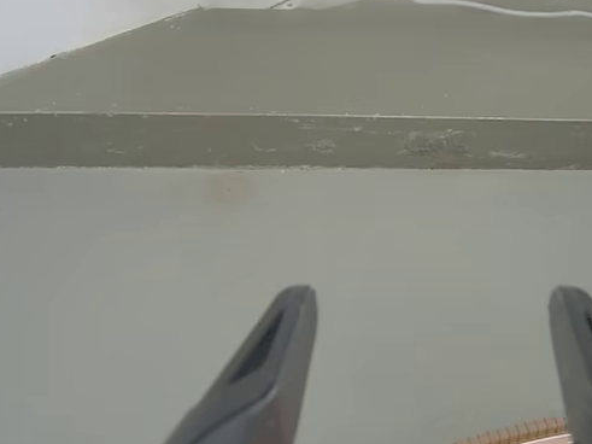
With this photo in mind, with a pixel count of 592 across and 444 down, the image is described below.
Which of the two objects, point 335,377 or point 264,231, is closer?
point 335,377

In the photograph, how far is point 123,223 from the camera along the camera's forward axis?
0.70m

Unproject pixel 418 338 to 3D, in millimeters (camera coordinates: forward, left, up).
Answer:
(551, -117, -111)

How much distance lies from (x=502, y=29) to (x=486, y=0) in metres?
0.10

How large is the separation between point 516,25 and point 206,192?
476 millimetres

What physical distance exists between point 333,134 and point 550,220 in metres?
0.27

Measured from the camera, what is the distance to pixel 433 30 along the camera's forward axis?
31.55 inches

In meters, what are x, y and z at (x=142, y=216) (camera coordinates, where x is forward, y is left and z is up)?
(0.703, 0.166, 0.005)

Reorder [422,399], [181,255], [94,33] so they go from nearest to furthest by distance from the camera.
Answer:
[422,399] → [181,255] → [94,33]

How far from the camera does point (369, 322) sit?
56.9 cm

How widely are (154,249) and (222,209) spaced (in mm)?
86

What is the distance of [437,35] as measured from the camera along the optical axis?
0.79 m

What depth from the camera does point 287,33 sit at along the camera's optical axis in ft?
2.67

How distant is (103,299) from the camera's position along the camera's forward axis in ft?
2.05

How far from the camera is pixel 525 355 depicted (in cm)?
52.2

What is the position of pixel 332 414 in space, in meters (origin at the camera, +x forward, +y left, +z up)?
(0.509, -0.031, -0.168)

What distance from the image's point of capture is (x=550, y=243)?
61.4 cm

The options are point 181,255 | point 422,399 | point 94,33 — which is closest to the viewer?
point 422,399

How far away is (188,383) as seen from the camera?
1.796 feet

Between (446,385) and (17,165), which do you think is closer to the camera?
(446,385)

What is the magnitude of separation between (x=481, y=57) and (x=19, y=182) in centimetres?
57.9

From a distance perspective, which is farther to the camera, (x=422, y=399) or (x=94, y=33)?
(x=94, y=33)

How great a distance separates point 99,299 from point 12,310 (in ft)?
0.27
